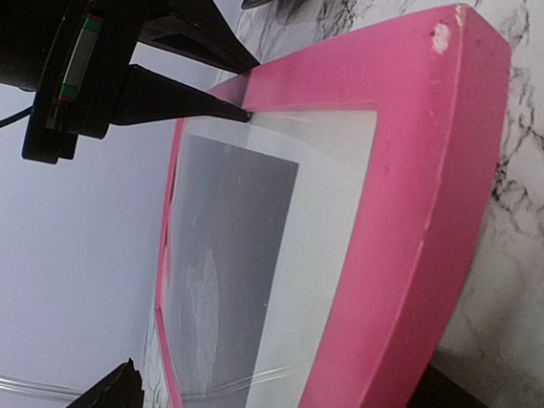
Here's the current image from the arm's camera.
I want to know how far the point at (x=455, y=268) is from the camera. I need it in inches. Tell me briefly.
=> The distance from the camera to the point at (x=455, y=268) is 2.3in.
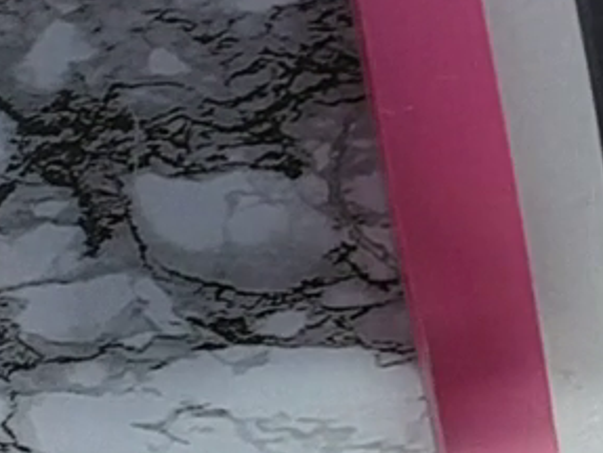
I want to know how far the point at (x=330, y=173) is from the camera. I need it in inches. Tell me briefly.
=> The distance from the camera to the point at (x=330, y=173) is 5.3in.
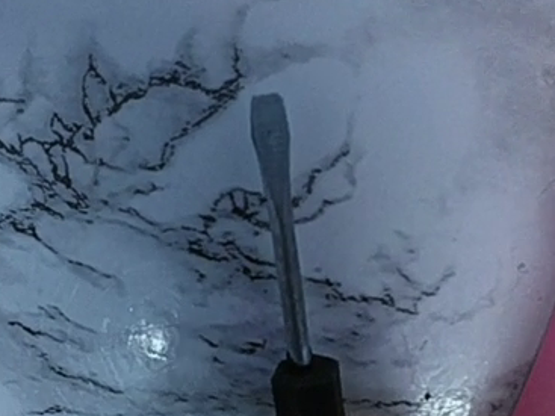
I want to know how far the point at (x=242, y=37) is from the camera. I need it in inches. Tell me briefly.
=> The distance from the camera to the point at (x=242, y=37) is 3.6in.
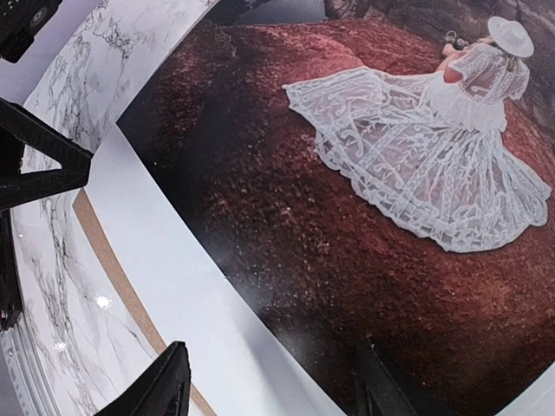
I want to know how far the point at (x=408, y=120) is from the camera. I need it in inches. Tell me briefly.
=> The distance from the camera to the point at (x=408, y=120) is 4.0in.
